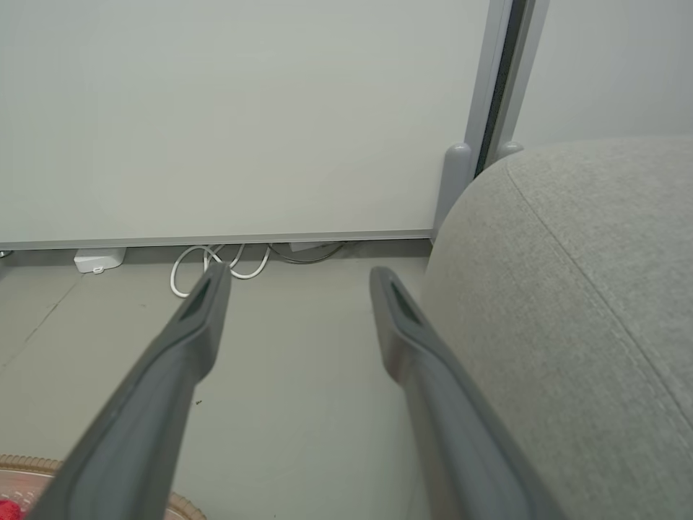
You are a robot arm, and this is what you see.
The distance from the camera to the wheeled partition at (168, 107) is 51.4 cm.
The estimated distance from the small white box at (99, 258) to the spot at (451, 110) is 73.1 cm.
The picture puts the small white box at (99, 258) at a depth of 69.4 cm.
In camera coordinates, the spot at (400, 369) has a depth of 8.4 cm.
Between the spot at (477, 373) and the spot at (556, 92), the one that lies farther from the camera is the spot at (556, 92).
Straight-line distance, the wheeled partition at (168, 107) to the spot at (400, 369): 57.9 cm.
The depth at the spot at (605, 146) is 29.0 cm.
